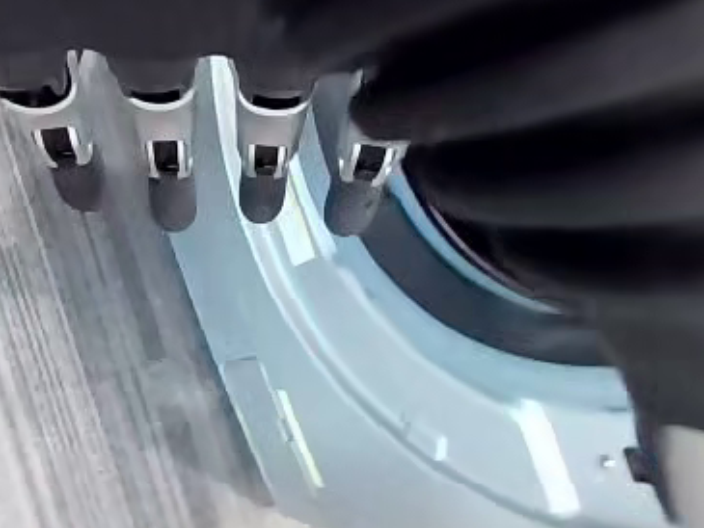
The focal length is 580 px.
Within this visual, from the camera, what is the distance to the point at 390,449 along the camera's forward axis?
36.9 cm

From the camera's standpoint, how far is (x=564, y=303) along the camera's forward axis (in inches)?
3.20

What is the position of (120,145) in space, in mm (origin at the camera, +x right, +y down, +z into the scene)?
(-243, -125, 590)

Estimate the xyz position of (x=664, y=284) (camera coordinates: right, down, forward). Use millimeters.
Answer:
(33, 2, 67)

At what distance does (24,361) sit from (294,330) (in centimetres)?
31.1

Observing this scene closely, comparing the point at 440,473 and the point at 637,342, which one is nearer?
the point at 637,342

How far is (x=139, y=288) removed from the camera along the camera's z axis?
0.582 metres

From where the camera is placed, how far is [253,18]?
76 mm

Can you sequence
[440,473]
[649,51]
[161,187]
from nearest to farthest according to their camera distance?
[649,51]
[161,187]
[440,473]

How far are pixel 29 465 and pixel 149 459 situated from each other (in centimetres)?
11.2

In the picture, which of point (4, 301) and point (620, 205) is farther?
point (4, 301)

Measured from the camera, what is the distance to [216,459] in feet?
1.970

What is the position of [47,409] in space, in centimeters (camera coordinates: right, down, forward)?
(-29.2, 14.0, 52.3)

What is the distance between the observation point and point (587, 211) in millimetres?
66

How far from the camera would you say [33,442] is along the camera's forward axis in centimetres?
51.3

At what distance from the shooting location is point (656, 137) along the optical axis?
0.058 metres

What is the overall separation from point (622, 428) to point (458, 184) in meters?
0.255

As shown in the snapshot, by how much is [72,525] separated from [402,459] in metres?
0.359

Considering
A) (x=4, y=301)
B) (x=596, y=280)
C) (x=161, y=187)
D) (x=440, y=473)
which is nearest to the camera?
(x=596, y=280)

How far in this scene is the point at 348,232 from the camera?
185mm

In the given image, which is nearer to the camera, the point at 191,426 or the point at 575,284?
the point at 575,284

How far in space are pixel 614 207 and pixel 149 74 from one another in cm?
8.5

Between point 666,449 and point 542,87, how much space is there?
63mm
